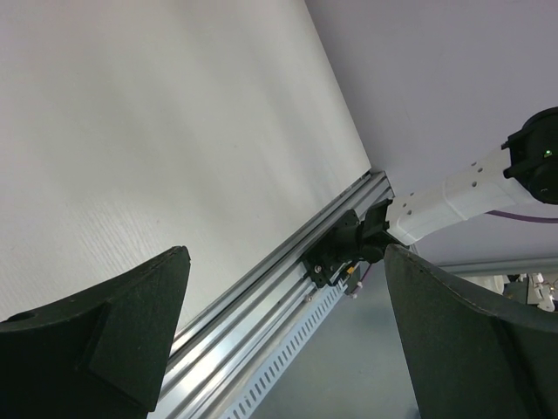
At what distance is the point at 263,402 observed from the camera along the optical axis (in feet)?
1.560

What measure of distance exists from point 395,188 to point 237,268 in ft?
1.827

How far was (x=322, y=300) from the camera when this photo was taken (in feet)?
1.987

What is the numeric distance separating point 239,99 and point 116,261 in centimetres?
31.6

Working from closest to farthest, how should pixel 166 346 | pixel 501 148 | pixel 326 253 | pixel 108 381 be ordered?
pixel 108 381
pixel 166 346
pixel 501 148
pixel 326 253

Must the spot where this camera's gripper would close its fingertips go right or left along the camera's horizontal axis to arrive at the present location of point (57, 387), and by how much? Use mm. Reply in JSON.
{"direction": "left", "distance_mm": 46}

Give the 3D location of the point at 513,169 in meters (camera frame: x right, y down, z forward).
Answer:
(0.262, -0.046, 0.383)

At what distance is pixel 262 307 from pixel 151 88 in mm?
341

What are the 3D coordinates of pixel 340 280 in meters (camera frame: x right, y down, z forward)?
(0.110, 0.136, 0.658)

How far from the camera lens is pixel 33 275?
0.315 meters

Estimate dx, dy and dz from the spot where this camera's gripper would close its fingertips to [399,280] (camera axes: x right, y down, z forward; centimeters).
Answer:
(4.3, 0.7, -2.2)

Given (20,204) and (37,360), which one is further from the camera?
(20,204)

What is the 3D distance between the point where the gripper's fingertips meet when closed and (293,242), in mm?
438

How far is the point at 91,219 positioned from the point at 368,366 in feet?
1.857

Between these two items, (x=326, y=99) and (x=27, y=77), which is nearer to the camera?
(x=27, y=77)

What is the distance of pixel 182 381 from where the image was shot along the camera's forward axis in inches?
15.69

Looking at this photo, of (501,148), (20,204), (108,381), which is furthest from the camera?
(501,148)

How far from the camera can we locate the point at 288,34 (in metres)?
0.686

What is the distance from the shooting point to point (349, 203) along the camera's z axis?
0.735m

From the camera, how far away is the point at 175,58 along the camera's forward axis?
0.476 m

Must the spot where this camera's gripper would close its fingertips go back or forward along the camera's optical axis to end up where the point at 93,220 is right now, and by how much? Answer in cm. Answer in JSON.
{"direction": "forward", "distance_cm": 21.2}

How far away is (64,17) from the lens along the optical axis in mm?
378

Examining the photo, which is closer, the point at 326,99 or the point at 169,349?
the point at 169,349

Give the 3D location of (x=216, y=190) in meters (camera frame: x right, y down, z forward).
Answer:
(-0.095, -0.027, 0.485)

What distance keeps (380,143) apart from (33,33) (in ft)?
2.333

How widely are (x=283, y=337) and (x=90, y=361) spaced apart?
0.479 m

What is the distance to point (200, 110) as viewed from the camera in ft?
1.614
